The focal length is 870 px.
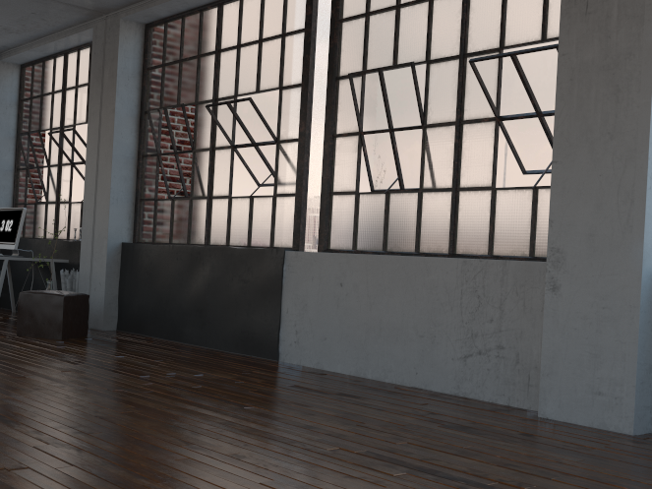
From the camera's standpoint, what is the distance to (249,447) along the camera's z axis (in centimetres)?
371

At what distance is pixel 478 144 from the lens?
586 cm

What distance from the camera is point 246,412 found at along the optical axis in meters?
4.53

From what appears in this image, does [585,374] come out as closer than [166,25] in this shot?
Yes

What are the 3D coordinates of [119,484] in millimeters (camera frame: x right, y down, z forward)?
(-712, 828, 2952)

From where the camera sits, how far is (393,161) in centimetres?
650

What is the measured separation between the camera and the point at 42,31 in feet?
32.0

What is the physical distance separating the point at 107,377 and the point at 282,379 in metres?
1.19

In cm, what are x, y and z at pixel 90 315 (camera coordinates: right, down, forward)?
(-243, 73, 885)

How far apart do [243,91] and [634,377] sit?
14.3ft

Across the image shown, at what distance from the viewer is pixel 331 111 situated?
6.84m

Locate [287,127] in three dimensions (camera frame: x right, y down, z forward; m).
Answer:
(-0.32, -0.97, 7.26)

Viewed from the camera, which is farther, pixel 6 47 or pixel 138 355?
pixel 6 47

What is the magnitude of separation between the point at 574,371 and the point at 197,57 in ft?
16.1

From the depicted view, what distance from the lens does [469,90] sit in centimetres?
594

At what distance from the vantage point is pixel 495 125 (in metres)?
5.76

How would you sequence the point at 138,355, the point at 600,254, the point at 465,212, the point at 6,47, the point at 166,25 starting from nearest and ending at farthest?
the point at 600,254 < the point at 465,212 < the point at 138,355 < the point at 166,25 < the point at 6,47

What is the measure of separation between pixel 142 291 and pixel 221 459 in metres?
5.23

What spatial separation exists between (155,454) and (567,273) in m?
2.62

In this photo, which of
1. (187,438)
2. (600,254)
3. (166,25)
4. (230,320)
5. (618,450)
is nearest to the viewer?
(187,438)

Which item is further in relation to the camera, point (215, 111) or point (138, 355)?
point (215, 111)

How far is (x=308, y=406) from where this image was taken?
15.9 feet

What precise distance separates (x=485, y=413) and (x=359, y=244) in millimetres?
1939
